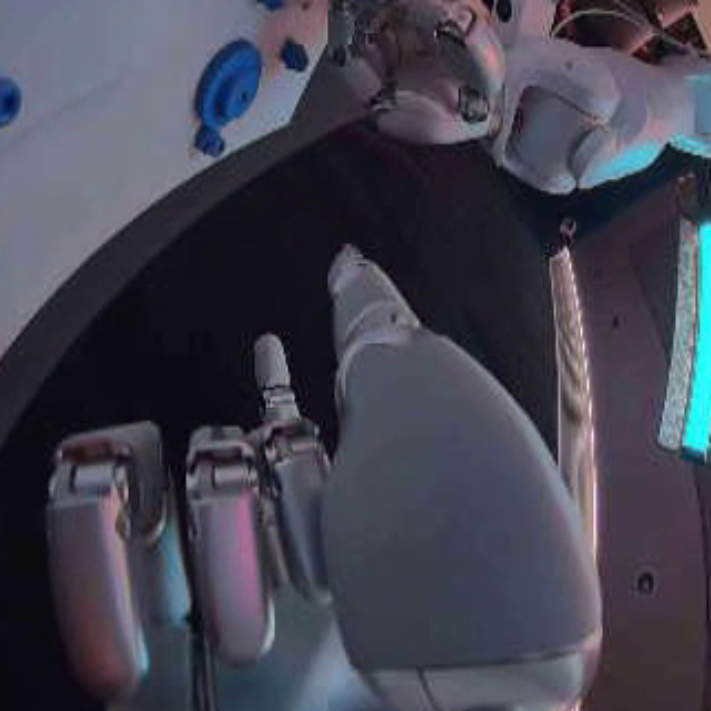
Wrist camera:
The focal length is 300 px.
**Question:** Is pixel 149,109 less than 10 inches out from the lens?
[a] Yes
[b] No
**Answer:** a

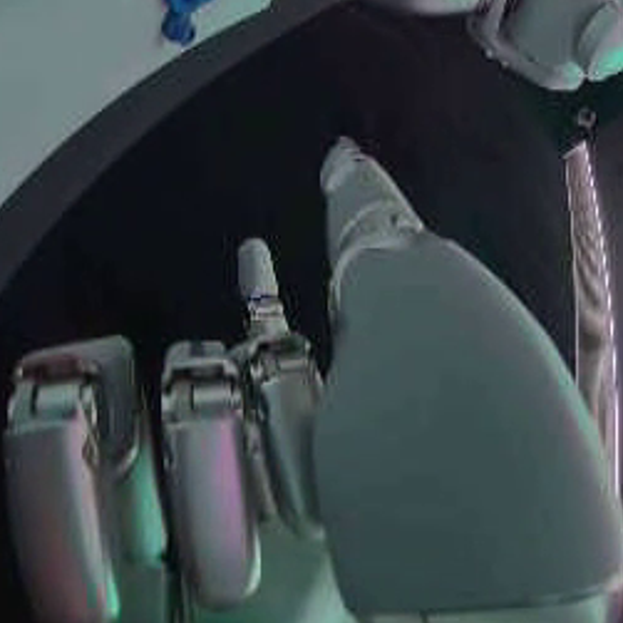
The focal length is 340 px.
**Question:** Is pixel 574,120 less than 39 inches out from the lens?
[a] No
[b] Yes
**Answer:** a

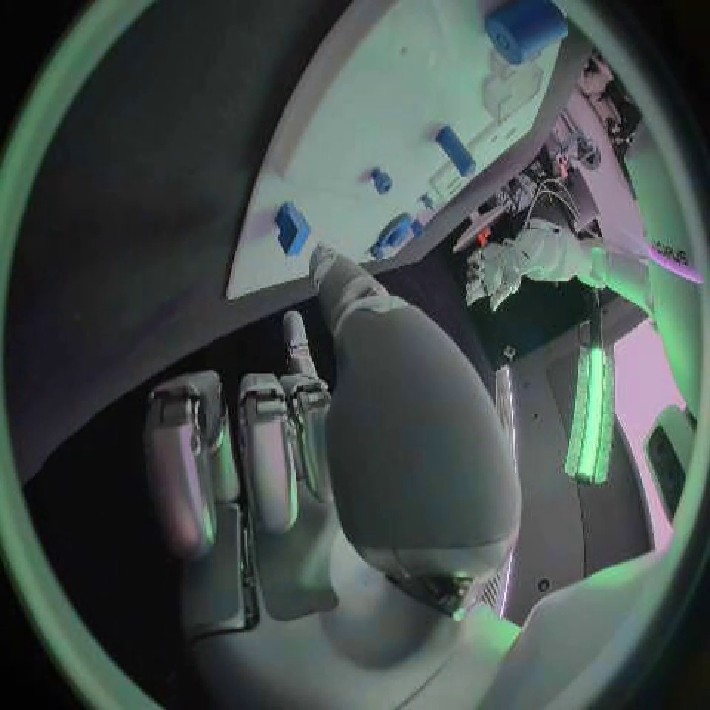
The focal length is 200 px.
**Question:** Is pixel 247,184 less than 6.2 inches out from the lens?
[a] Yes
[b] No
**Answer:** a

